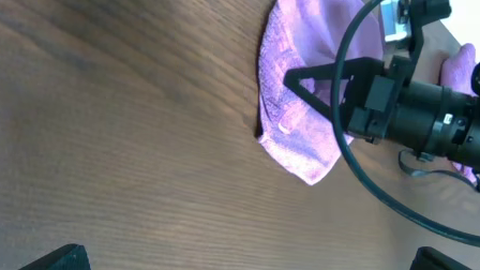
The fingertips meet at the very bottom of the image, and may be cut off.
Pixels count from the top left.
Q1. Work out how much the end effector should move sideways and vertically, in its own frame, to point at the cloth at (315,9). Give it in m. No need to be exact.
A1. 0.08 right, 0.03 up

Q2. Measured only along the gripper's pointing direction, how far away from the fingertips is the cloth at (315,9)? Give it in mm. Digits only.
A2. 359

